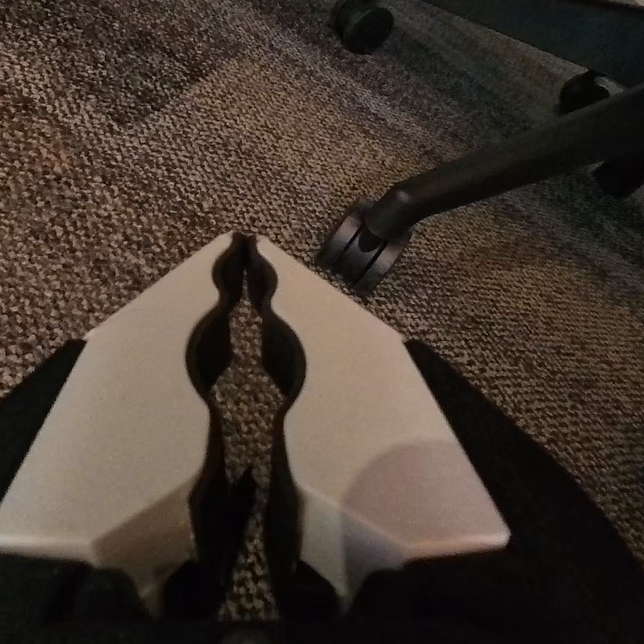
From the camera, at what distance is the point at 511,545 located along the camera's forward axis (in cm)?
7.0

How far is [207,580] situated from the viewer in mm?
254

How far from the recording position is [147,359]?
0.089 m

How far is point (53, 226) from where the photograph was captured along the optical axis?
315 millimetres

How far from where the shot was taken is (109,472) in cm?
7.1

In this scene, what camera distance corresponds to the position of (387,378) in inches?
3.58

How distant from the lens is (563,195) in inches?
26.68

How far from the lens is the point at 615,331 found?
0.557 metres

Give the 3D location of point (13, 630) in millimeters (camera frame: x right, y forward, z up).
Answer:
(-32, 54, -32)

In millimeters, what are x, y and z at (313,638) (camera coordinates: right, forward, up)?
(-1, 54, -30)

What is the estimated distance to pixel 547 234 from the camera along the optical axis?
60.3 cm
